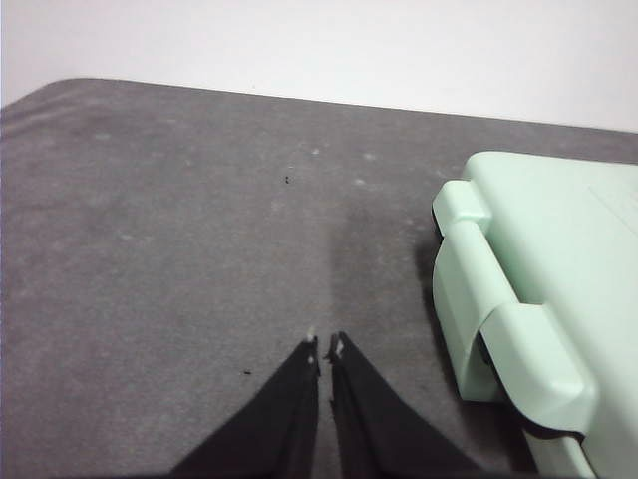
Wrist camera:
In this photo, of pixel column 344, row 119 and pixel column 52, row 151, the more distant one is pixel column 344, row 119.
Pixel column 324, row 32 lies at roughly 25.0in from the camera.
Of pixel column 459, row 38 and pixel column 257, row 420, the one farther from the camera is pixel column 459, row 38.
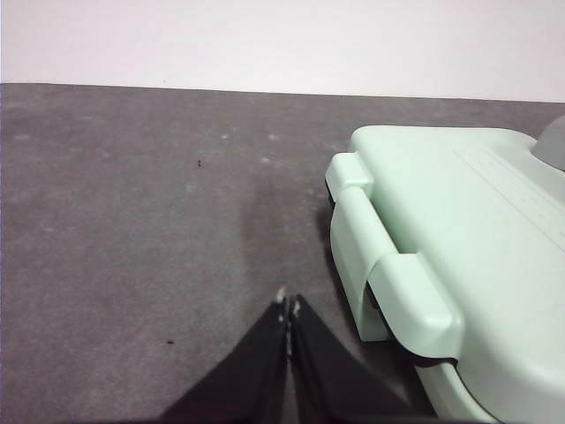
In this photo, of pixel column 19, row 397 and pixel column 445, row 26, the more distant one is pixel column 445, row 26.
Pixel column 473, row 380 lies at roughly 6.6in from the camera.
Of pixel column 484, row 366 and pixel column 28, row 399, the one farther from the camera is pixel column 28, row 399.
